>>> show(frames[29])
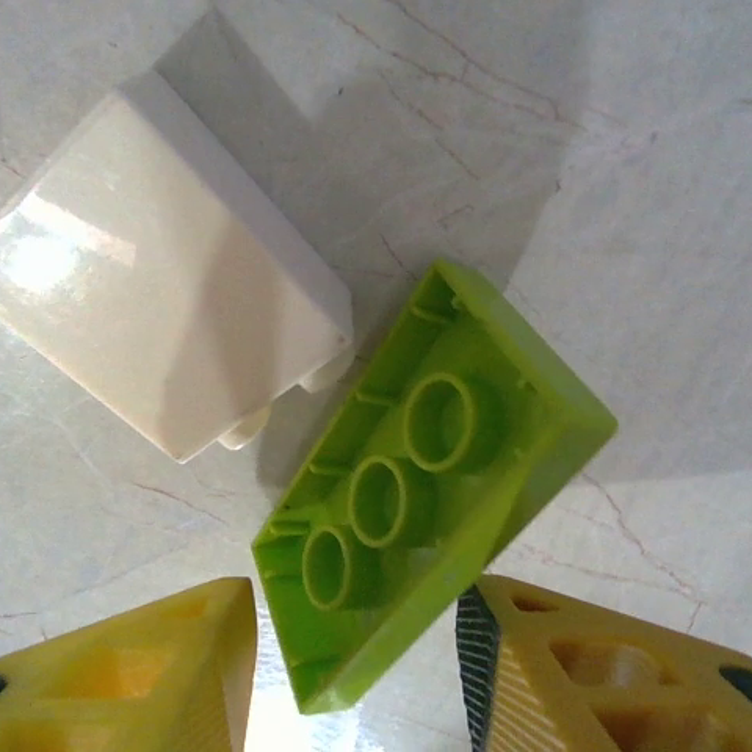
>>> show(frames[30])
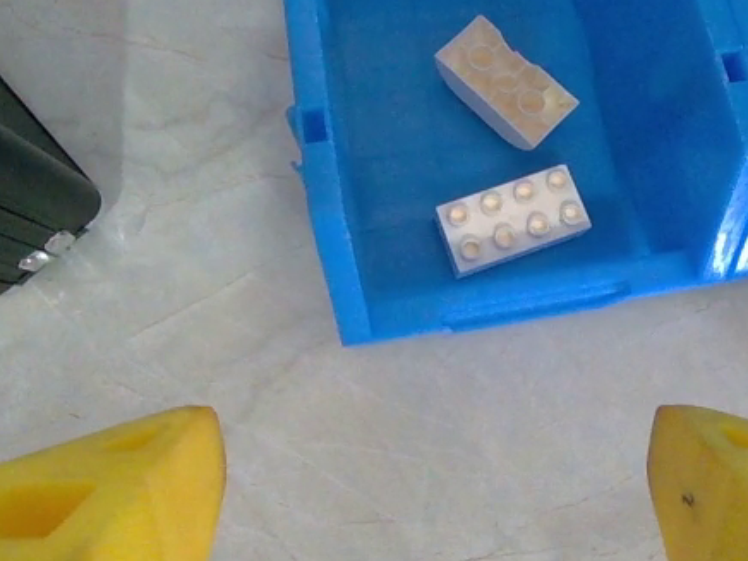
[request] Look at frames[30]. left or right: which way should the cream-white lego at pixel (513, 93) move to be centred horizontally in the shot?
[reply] Left.
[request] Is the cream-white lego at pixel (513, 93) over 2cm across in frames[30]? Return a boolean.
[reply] True
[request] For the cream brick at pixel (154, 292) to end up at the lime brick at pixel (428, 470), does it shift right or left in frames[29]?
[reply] Right.
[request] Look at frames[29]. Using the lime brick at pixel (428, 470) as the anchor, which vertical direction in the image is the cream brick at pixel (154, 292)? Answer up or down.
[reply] Up.
